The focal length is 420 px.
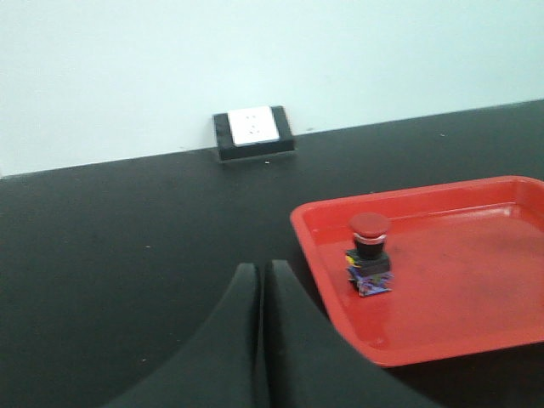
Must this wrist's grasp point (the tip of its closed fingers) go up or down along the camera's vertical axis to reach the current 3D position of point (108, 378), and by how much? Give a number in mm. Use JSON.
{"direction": "down", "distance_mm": 136}

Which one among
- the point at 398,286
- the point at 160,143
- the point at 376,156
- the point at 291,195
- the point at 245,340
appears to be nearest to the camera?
the point at 245,340

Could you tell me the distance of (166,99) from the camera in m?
0.833

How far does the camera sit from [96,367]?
377 mm

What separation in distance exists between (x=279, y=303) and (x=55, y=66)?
2.687ft

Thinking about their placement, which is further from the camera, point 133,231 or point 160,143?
point 160,143

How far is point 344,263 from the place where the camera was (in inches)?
18.71

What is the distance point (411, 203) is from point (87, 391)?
1.377ft

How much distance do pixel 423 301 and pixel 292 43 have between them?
584 millimetres

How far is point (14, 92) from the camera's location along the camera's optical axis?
77.9 cm

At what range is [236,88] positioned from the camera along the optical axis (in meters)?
0.849

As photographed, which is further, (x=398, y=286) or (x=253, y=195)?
(x=253, y=195)

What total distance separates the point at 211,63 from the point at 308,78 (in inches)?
7.85

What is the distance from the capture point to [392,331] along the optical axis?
1.249 ft

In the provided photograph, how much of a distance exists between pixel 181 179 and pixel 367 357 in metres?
0.503

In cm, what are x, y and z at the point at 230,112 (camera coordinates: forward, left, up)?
(85.2, 6.9, 14.8)

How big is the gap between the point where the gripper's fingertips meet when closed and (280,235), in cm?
42.8

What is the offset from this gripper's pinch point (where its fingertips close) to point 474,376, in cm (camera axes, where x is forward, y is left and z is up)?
(21.3, -16.4, -12.0)

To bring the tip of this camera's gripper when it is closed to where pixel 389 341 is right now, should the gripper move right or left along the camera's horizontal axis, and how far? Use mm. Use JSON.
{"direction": "right", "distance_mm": 108}

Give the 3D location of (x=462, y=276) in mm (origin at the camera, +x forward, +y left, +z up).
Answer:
(439, -204, -94)

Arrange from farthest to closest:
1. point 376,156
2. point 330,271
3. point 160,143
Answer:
point 160,143 → point 376,156 → point 330,271

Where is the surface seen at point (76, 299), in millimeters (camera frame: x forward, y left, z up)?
(467, 207, -125)

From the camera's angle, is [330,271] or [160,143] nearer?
[330,271]

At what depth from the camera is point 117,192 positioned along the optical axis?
72.1cm

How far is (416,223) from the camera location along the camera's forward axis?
1.778ft

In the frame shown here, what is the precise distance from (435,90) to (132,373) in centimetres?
83.1

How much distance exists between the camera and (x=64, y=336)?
0.417m
